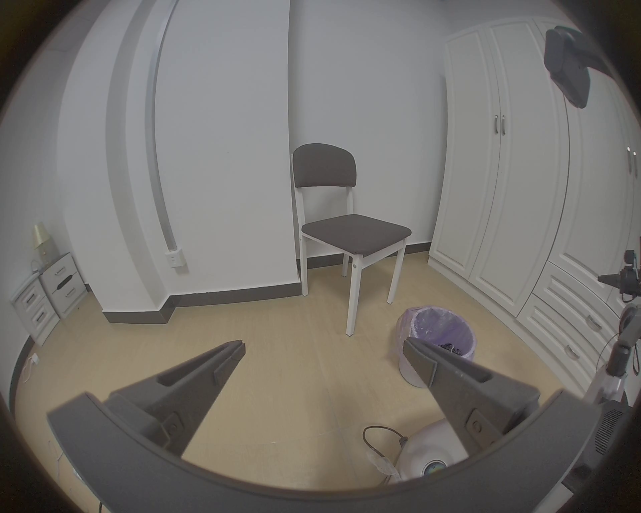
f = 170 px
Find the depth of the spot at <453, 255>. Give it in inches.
I'd estimate 40.0 in.
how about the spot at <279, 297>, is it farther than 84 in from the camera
No.
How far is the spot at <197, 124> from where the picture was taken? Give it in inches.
20.3 in from the camera.
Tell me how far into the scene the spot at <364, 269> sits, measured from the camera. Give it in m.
1.252 m, roughly.
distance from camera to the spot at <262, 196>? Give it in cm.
72.9 cm, roughly.
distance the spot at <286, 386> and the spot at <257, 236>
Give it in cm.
Somewhere around 65.5 cm.
